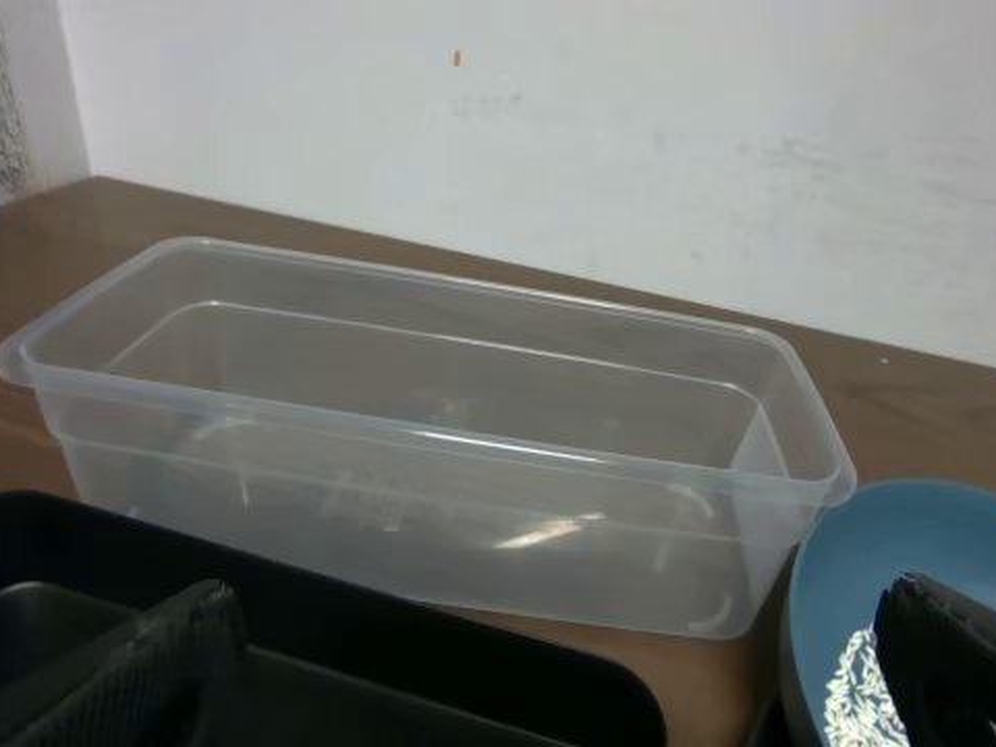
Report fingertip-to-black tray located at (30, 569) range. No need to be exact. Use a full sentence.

Right now, the black tray is 284 mm from the gripper tips.

